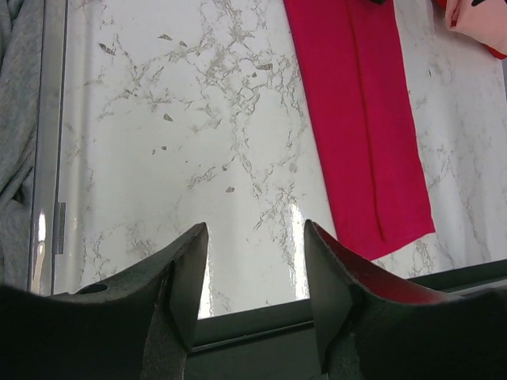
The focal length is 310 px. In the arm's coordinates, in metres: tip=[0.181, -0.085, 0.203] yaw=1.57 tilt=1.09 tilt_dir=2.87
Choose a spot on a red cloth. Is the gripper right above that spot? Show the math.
Red cloth: at (345, 39)
Spot straight below the gripper: (170, 234)
Gap right in the picture ≈ 0.243 m
Gap up in the picture ≈ 0.290 m
Picture right, in the arm's axes = (cos(yaw), sin(yaw)) = (cos(1.57), sin(1.57)) = (0.001, 1.000)
Picture up, in the arm's axes = (-sin(yaw), cos(yaw)) = (-1.000, 0.001)
Move = gap right × picture right + gap up × picture up = 0.243 × (0.001, 1.000) + 0.290 × (-1.000, 0.001) = (-0.290, 0.243) m
Target = tip + move = (0.181, -0.085) + (-0.290, 0.243) = (-0.109, 0.158) m
Distance to move = √((-0.290)² + 0.243²) = 0.378 m
Lined up (within 0.02 m)? 0.378 ≥ 0.02, so no
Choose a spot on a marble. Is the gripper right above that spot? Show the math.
Marble: at (187, 131)
Spot straight below the gripper: (170, 234)
Gap right in the picture ≈ 0.013 m
Gap up in the picture ≈ 0.113 m
Picture right, in the arm's axes = (cos(yaw), sin(yaw)) = (cos(1.57), sin(1.57)) = (0.001, 1.000)
Picture up, in the arm's axes = (-sin(yaw), cos(yaw)) = (-1.000, 0.001)
Move = gap right × picture right + gap up × picture up = 0.013 × (0.001, 1.000) + 0.113 × (-1.000, 0.001) = (-0.113, 0.013) m
Target = tip + move = (0.181, -0.085) + (-0.113, 0.013) = (0.068, -0.072) m
Distance to move = √((-0.113)² + 0.013²) = 0.114 m
Lined up (within 0.02 m)? 0.114 ≥ 0.02, so no
